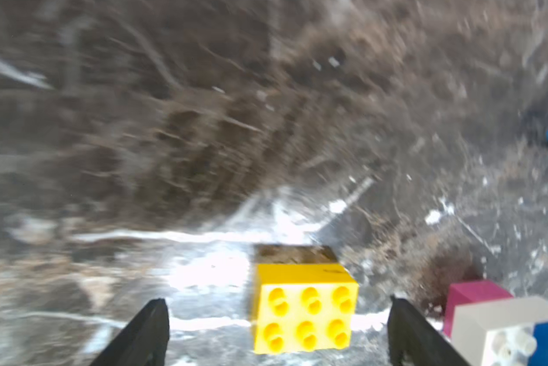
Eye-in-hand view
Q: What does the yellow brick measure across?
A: approximately 5.0 centimetres
